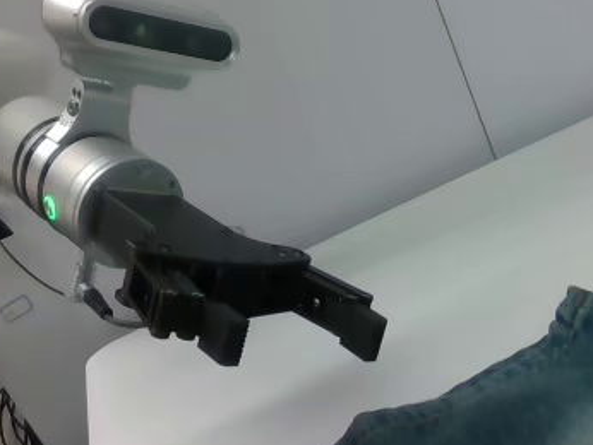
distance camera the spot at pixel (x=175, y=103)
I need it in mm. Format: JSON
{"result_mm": 861}
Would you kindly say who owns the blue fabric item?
The photo can't tell me that
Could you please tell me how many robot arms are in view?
Just one
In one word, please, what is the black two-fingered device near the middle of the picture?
Gripper
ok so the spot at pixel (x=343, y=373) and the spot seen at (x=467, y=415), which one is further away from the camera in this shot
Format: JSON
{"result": "spot at pixel (x=343, y=373)"}
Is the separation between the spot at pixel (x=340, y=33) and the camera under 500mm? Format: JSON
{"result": false}
